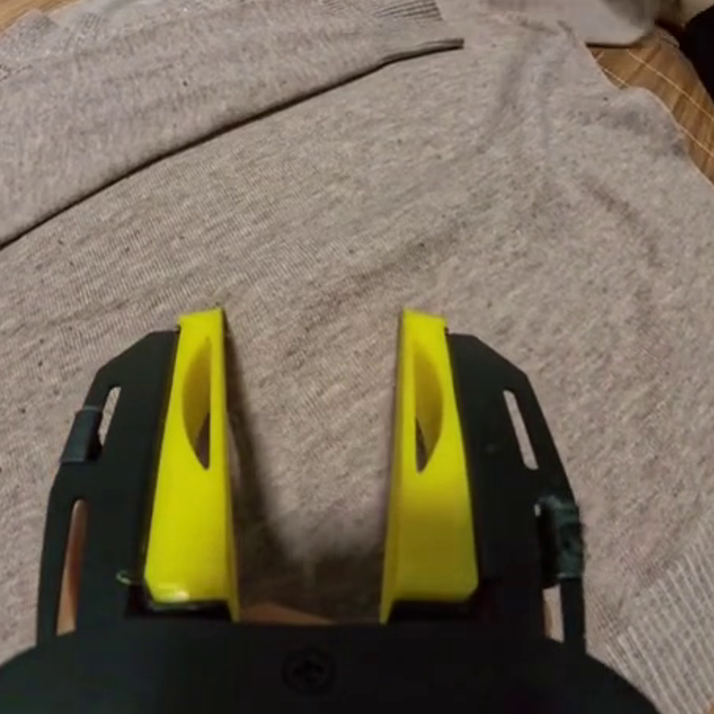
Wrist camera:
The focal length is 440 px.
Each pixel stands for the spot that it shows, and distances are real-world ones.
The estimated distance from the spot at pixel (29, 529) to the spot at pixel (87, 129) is 24.5 centimeters.
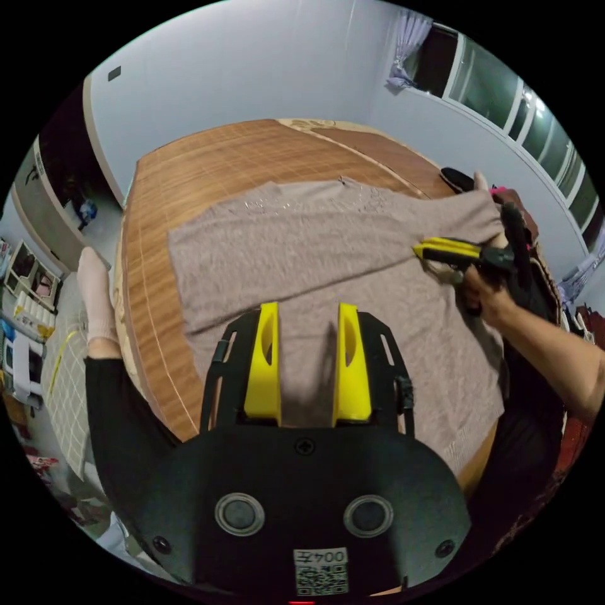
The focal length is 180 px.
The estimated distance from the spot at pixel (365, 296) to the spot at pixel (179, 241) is 35.8 centimeters.
